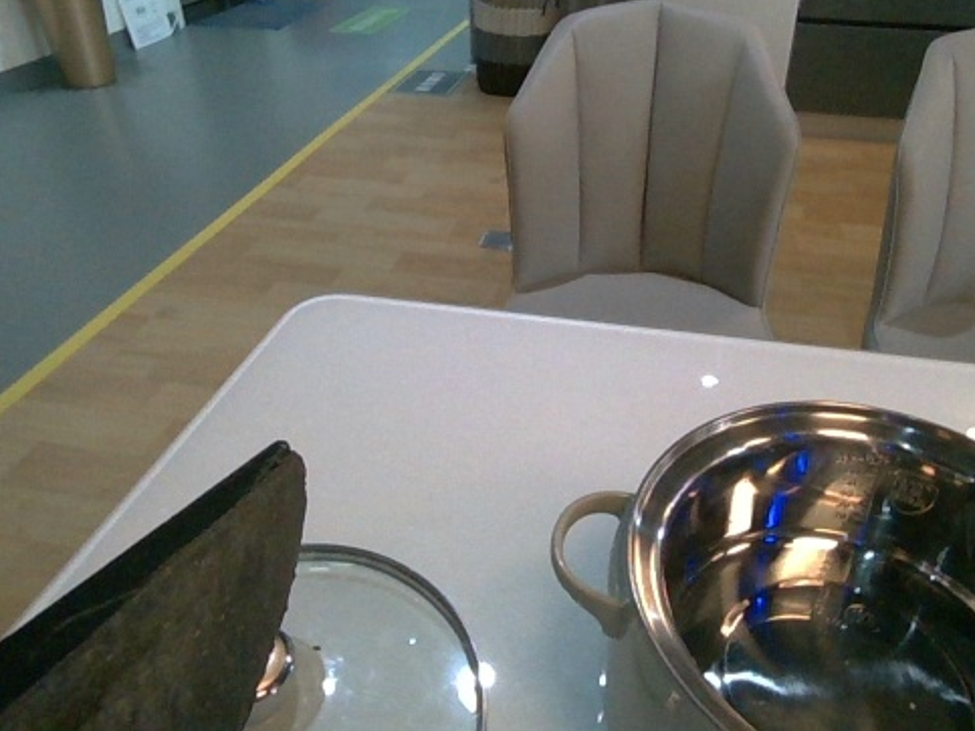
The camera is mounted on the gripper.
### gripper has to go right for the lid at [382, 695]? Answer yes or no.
No

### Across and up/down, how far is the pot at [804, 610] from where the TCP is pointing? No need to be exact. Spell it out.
Right: thirteen centimetres, down: thirty-one centimetres

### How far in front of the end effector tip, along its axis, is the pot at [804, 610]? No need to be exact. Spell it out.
Twenty-three centimetres

